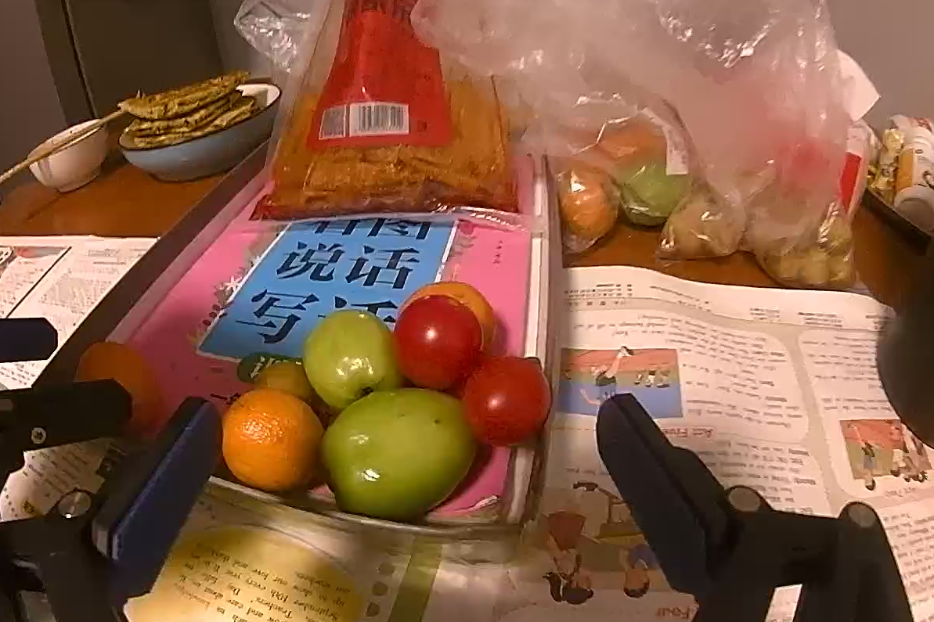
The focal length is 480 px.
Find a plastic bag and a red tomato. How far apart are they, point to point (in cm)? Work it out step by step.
Plastic bag: at (388, 128), depth ≈ 29.2 cm
Red tomato: at (437, 330), depth ≈ 16.2 cm
Gap across the image ≈ 11.0 cm
Depth gap = 29.2 - 16.2 = 13.0 cm
Straight-line distance = √(gap across the image² + depth gap²) = √(11.0² + 13.0²) = 17.0 cm
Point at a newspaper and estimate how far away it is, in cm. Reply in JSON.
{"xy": [275, 620], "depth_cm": 13.1}
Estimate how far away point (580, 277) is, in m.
0.265
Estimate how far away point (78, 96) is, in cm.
78.8
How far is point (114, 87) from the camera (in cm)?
88.9
